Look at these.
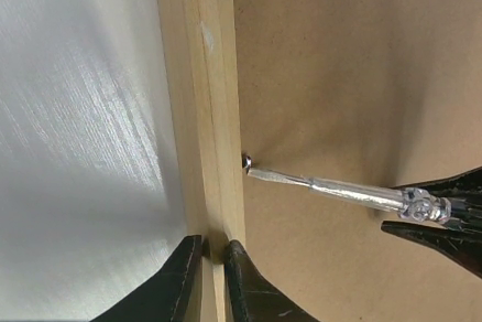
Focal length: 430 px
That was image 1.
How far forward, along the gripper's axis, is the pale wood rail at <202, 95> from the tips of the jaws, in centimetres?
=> 1.9
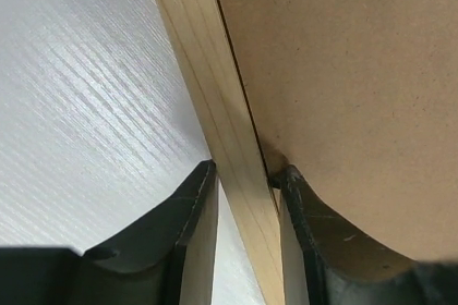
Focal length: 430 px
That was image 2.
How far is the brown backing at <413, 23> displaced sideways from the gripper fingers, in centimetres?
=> right by 5.0
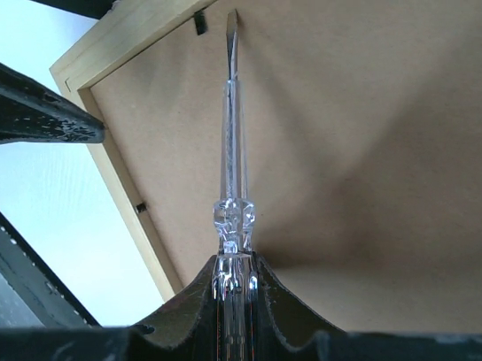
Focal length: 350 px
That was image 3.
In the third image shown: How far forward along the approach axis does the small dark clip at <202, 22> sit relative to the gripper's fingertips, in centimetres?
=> 4.5
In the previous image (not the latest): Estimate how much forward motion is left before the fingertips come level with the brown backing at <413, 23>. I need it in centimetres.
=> 2.5
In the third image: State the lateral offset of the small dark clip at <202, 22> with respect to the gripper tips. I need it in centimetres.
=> left by 1.2
